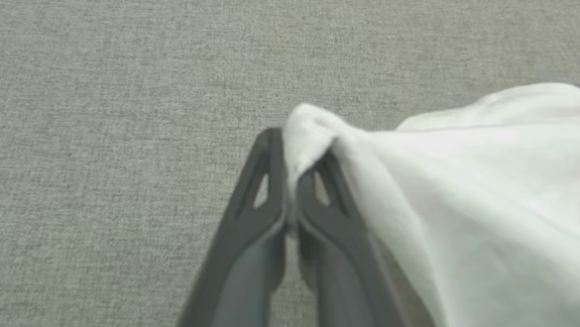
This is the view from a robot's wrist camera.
1. How far does the spot at pixel [228, 56] lie from the point of view of this shot? (Unit: mm) Digits only.
219
2. Compared to the spot at pixel [231, 306], how much farther from the lens is the spot at pixel [424, 101]? (Unit: mm) Digits only.
145
3. Say the depth of the spot at pixel [322, 61]. (Unit: mm) Digits only.
221
4. What's the depth to the spot at pixel [498, 85]? (Unit: mm) Digits only.
222
5. distance camera the spot at pixel [311, 78]
(Unit: mm) Digits only.
215
6. distance from the spot at pixel [311, 78] to the spot at pixel [299, 46]? (Unit: mm) Digits only.
20
7. Is the gap between the camera and the spot at pixel [299, 46] smaller than 100 millimetres?
No.
